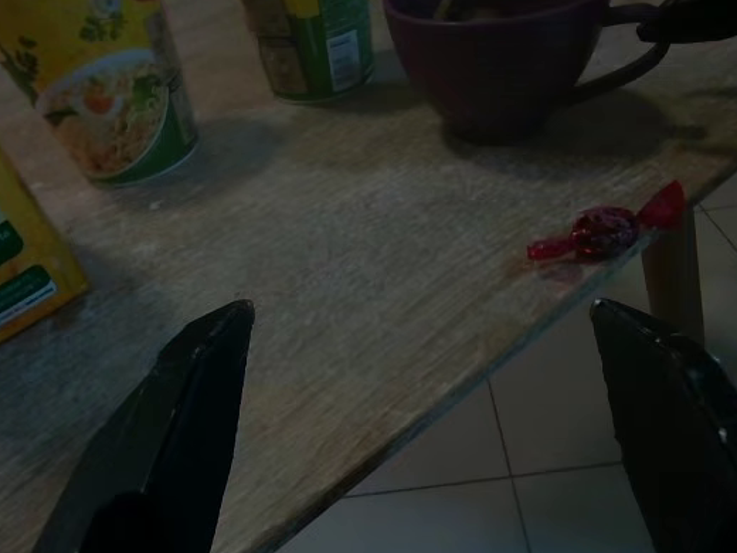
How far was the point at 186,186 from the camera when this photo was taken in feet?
0.980

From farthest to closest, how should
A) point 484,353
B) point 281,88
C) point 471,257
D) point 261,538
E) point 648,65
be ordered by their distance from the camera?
1. point 281,88
2. point 648,65
3. point 471,257
4. point 484,353
5. point 261,538

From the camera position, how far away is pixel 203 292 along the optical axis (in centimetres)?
23.3

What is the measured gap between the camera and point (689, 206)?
0.230 metres

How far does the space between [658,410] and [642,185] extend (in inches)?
7.26

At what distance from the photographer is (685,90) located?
0.290 meters

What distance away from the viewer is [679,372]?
0.252 ft

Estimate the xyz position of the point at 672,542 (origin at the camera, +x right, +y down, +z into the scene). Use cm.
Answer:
(4.2, 3.7, 7.6)

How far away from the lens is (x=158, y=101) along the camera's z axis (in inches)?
11.38

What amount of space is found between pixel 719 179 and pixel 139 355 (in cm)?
24.6

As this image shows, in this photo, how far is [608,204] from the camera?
0.234m

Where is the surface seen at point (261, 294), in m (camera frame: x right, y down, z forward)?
(-0.042, 0.007, 0.227)

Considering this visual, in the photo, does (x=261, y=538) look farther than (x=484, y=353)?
No

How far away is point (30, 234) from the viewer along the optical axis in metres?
0.219

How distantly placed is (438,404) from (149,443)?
0.393 feet

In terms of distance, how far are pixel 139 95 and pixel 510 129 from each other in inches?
7.20

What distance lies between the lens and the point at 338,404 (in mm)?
183

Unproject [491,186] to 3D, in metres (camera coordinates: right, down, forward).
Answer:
(0.056, -0.041, 0.256)

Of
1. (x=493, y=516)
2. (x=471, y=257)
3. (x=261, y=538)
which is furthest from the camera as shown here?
(x=493, y=516)

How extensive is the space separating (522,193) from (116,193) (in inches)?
8.26

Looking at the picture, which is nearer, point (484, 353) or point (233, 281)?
point (484, 353)

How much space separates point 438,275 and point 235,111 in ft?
0.683

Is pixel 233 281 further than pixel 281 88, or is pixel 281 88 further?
pixel 281 88
